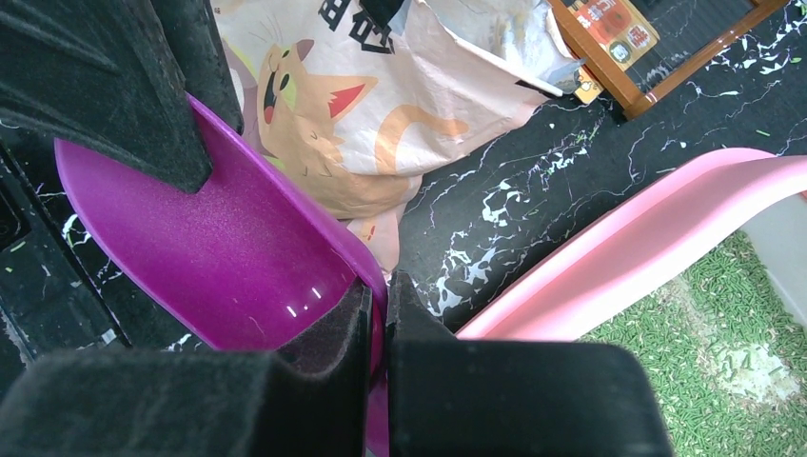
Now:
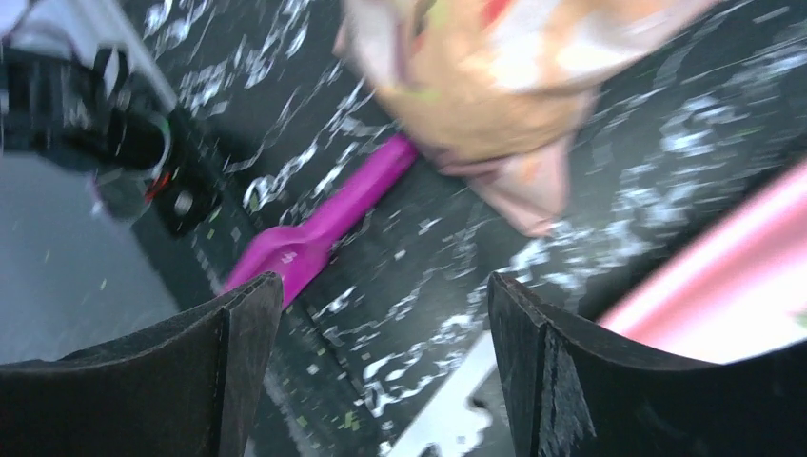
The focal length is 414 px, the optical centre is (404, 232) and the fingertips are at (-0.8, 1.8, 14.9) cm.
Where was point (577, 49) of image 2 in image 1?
[406, 147]
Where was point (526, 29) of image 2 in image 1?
[367, 125]
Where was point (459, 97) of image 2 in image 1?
[309, 167]
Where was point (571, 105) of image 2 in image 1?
[404, 185]
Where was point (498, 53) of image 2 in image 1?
[343, 140]
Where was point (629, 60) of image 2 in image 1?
[444, 162]
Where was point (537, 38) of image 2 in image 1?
[375, 134]
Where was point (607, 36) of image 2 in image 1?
[429, 142]
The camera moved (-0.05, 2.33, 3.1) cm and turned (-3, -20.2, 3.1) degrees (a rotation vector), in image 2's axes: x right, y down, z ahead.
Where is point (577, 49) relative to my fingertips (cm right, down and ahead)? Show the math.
In image 1: (406, 147)
Lens distortion: small
With the camera's turn undone = (406, 147) rotated by (3, 20.2, -3.1) degrees = (554, 113)
Parallax in y = 113 - 49 = 64 px
Pixels from centre = 113 - 232 = -119 px
Depth = (focal length * move down - pixels from centre * move ahead) / parallax = (414 * 2.33 - (-119) * 3.1) / 64 = (964.62 - (-368.9)) / 64 = 1333.52 / 64 = 20.8 cm
Right of the camera ~ 8.8 cm
Down from the camera ~ -9.3 cm
From the fingertips = (right, down, depth) - fingertips = (8.8, -9.3, 20.8) - (-0.8, 1.8, 14.9) = (9.6, -11.1, 5.9) cm
Between the fingers? no
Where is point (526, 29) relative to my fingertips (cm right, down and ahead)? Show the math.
In image 1: (367, 125)
Lens distortion: small
With the camera's turn undone = (367, 125) rotated by (3, 20.2, -3.1) degrees = (509, 96)
Parallax in y = 96 - 29 = 67 px
Pixels from centre = 96 - 232 = -136 px
Depth = (focal length * move down - pixels from centre * move ahead) / parallax = (414 * 2.33 - (-136) * 3.1) / 67 = (964.62 - (-421.6)) / 67 = 1386.22 / 67 = 20.7 cm
Right of the camera ~ 6.2 cm
Down from the camera ~ -10.3 cm
From the fingertips = (right, down, depth) - fingertips = (6.2, -10.3, 20.7) - (-0.8, 1.8, 14.9) = (7.0, -12.1, 5.8) cm
Between the fingers? no
